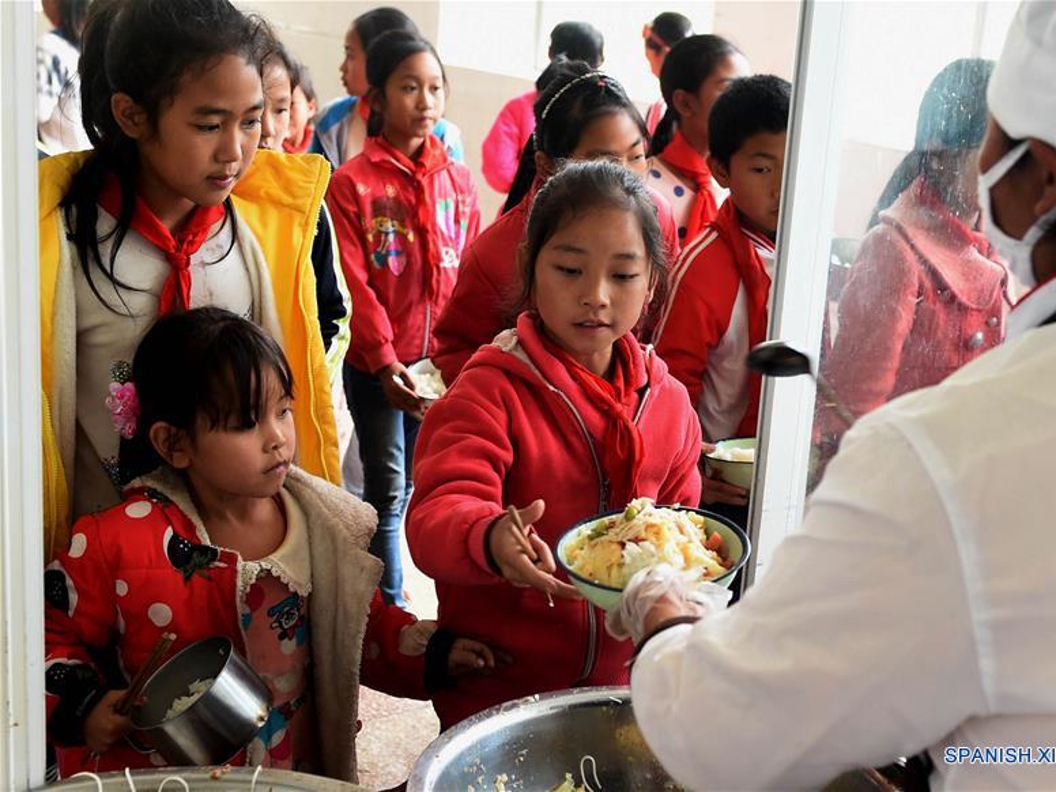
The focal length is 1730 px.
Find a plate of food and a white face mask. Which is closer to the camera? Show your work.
Plate of food: at (649, 547), depth: about 193.6 cm
White face mask: at (1036, 230), depth: about 154.8 cm
Depths: 154.8 < 193.6
Closer: white face mask
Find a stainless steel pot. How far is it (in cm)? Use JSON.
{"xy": [208, 711], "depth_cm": 191.9}
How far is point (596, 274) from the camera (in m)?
2.248
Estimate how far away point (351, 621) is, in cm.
221.3
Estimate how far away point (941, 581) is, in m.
1.448
